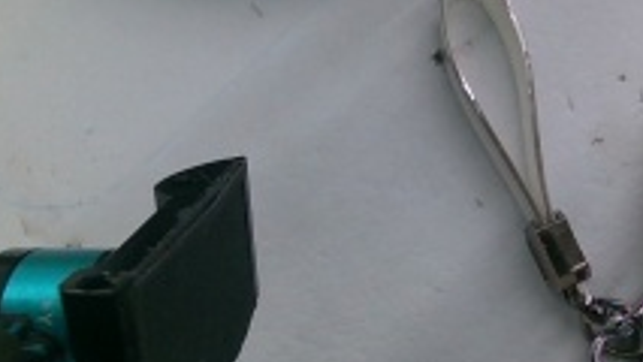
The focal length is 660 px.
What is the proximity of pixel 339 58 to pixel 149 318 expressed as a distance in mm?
128

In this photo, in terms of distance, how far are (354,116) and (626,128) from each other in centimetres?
7.6

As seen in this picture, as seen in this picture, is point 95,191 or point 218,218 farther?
point 95,191

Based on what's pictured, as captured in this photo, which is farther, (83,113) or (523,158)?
(83,113)

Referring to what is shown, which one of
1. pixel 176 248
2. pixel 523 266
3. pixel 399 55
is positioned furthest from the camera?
pixel 399 55

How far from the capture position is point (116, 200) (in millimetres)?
192

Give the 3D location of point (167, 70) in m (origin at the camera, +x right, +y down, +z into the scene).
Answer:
(-0.044, -0.032, 0.200)

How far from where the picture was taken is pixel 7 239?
0.642 ft

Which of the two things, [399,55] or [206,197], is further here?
[399,55]

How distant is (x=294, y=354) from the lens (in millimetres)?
172

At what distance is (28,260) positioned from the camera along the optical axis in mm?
89

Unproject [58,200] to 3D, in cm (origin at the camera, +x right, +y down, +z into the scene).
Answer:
(-7.2, 0.5, 19.6)

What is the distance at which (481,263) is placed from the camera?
16.8 centimetres

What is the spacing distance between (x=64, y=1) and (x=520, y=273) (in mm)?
159

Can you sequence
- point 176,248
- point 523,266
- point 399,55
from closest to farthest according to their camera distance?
1. point 176,248
2. point 523,266
3. point 399,55

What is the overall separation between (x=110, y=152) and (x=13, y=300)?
117mm

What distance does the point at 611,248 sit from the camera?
0.532 feet

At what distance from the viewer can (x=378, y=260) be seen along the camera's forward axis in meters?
0.174

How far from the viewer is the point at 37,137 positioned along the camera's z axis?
0.664 ft

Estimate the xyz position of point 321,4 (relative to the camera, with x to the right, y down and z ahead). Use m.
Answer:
(0.001, -0.053, 0.197)

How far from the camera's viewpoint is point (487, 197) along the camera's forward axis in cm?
17.2

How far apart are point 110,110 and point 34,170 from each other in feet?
0.087
